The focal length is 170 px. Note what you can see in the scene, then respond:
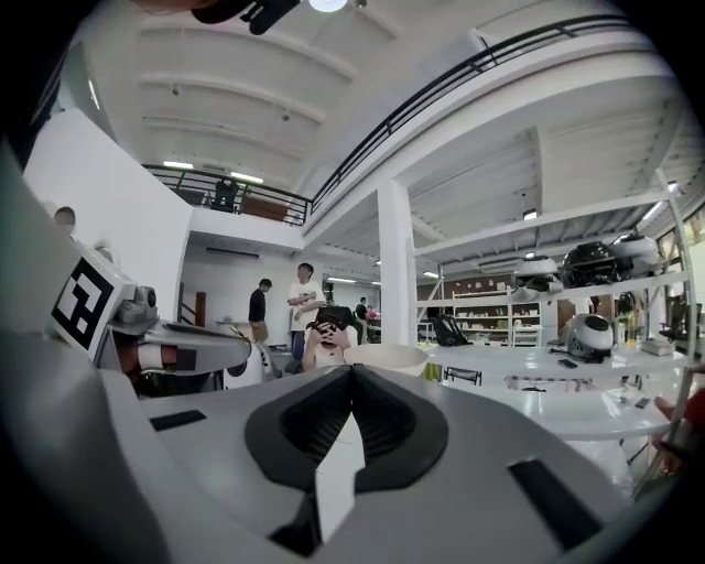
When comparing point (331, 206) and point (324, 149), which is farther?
point (324, 149)

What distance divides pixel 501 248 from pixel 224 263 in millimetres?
4917

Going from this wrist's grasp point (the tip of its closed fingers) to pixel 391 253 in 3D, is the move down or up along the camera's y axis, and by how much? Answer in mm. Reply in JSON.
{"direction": "up", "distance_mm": 306}

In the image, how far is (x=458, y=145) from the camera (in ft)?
3.169

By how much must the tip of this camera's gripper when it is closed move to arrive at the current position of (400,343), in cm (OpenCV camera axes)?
(36.8, 40.9, 111.8)

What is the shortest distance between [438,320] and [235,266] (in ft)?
14.251

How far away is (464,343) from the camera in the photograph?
4.396 ft

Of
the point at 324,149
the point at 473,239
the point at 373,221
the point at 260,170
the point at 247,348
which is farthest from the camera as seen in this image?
the point at 260,170

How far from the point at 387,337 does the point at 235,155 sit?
7.104 metres

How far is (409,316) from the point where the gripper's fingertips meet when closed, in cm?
128.1

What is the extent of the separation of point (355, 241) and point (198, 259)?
3710 mm

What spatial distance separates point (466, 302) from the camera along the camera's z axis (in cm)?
92.7

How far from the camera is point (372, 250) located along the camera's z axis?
163.11 inches

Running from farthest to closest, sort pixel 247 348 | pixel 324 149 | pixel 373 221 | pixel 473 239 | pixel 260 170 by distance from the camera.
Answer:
pixel 260 170 > pixel 324 149 > pixel 373 221 > pixel 473 239 > pixel 247 348

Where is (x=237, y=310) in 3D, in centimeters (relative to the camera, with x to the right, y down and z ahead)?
(-279.8, 64.0, 351.7)

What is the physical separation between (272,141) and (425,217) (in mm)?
5204

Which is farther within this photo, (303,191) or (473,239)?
(303,191)

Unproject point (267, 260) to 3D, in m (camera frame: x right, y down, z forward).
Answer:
(-2.275, -0.605, 4.076)

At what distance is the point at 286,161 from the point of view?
191.77 inches

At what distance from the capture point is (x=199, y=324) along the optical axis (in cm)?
214.4

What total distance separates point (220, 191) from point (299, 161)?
3377 millimetres

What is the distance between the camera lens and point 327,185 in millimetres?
3223

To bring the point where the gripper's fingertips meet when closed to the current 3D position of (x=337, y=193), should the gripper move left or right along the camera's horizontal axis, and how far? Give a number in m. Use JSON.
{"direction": "left", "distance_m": 0.213}

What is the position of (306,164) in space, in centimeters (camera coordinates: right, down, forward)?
(-141.7, -359.4, 431.8)

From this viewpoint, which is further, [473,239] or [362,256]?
[362,256]

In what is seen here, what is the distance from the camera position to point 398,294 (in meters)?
1.294

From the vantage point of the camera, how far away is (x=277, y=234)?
3.117 m
